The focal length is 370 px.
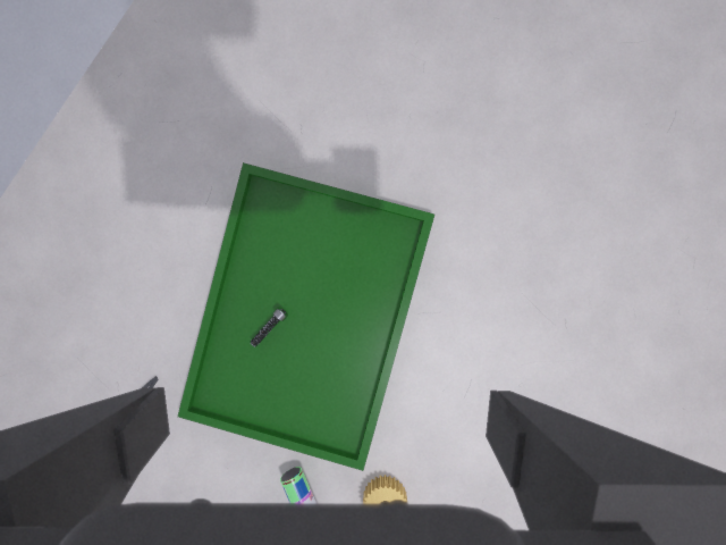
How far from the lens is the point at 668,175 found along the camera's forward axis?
326 millimetres

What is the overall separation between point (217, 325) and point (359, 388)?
14.4 centimetres

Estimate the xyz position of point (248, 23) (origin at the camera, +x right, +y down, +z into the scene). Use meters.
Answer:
(-0.105, -0.228, 0.336)

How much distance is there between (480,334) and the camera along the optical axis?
336 millimetres

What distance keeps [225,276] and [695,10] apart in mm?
480

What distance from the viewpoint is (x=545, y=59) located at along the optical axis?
0.33 metres

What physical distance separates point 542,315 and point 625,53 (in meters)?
0.24

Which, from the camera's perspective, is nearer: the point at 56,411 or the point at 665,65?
the point at 665,65

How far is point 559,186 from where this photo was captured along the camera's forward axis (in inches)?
12.97

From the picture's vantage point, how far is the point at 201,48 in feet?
1.11

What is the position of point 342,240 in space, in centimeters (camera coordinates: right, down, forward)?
(-1.9, -3.0, 33.5)

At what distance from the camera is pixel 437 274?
13.21 inches

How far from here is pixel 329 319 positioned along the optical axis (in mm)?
337

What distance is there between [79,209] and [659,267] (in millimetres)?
537

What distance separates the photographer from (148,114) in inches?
13.46
